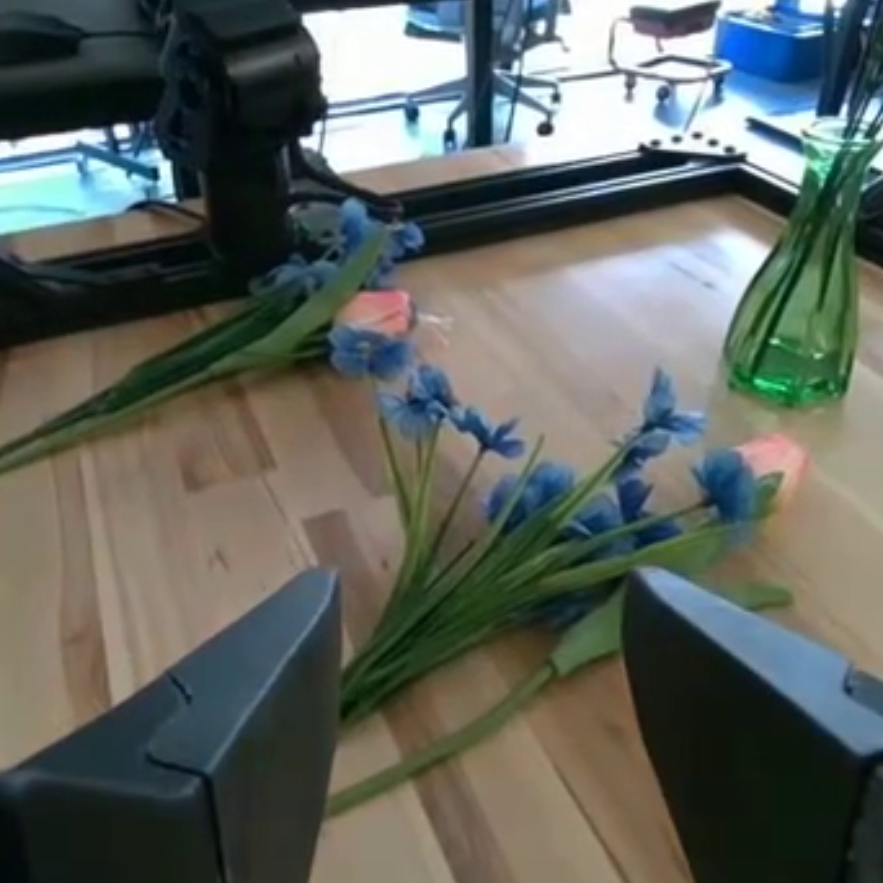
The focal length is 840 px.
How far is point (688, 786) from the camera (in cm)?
8.6
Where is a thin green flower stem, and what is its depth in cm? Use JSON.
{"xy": [447, 744], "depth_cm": 27.6}
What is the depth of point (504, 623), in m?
0.310
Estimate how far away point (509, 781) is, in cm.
26.6
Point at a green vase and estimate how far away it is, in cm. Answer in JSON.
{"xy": [793, 331], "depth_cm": 41.0}
